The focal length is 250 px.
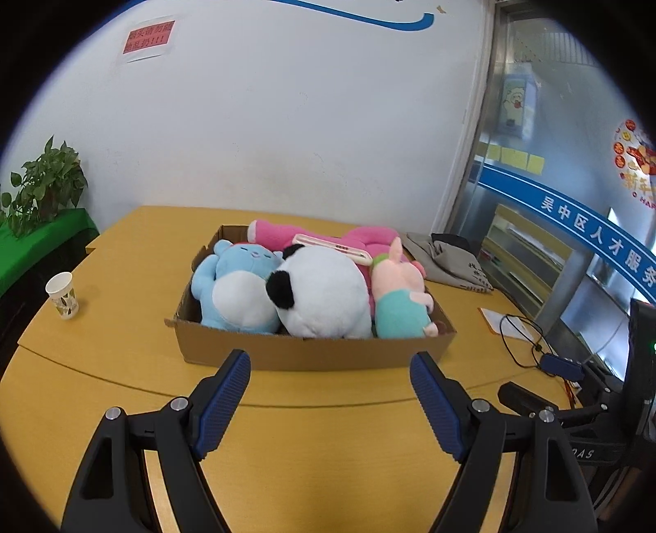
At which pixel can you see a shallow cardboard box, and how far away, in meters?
[312,354], 0.328 meters

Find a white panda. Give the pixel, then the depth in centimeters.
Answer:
(324, 287), 31.7 centimeters

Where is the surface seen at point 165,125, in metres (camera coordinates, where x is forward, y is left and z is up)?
(0.639, 0.578, 0.566)

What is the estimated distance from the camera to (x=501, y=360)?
440mm

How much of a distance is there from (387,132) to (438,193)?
0.35 meters

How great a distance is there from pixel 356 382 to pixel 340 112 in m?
0.85

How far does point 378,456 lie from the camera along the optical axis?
245 millimetres

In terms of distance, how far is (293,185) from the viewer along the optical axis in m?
0.88

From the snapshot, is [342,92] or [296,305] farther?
[342,92]

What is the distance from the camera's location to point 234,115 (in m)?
0.69

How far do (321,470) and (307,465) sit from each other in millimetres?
17

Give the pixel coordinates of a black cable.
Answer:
(517, 328)

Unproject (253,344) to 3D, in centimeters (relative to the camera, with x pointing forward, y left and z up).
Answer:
(30.1, 9.0, -7.7)

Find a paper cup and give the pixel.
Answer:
(62, 295)

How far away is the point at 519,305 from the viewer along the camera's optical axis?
0.70 meters

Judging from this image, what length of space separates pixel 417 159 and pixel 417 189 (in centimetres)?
13.0

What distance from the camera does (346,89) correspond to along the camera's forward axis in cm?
69.8

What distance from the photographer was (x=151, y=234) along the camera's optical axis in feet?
1.91

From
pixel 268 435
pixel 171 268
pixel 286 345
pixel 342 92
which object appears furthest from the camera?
pixel 342 92

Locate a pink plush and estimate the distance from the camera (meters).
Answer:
(279, 234), 0.499 meters

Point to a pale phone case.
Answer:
[332, 247]

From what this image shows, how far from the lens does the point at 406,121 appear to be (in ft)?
2.59

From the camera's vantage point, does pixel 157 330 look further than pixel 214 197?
No
